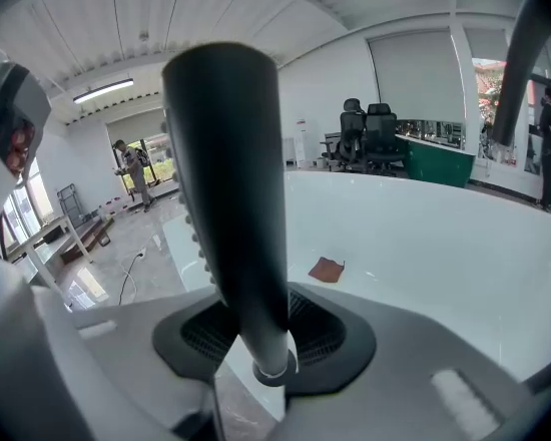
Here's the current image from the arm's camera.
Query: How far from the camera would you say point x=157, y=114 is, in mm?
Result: Its depth is about 2940 millimetres.
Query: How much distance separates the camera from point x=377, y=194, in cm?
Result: 59.0 centimetres.
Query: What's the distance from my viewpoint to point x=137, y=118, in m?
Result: Its depth is about 2.631 metres.
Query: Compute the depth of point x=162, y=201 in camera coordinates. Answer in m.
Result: About 3.242 metres from the camera.
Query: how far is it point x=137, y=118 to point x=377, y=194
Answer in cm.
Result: About 534.7 centimetres apart.
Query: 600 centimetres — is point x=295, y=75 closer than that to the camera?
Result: Yes.
